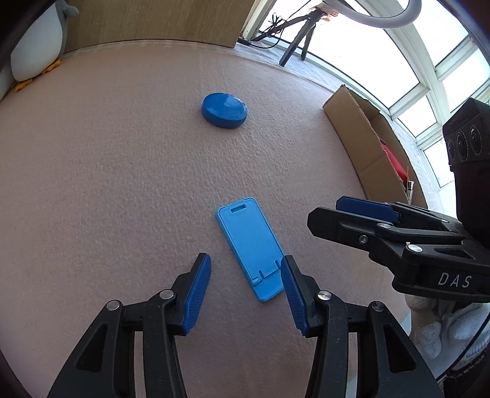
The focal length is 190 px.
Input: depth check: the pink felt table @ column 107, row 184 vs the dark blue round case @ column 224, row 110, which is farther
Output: dark blue round case
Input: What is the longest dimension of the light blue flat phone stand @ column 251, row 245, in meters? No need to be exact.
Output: 0.08
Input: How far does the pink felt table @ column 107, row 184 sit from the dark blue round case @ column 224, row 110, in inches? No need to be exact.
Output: 5
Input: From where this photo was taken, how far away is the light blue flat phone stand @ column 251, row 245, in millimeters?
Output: 140
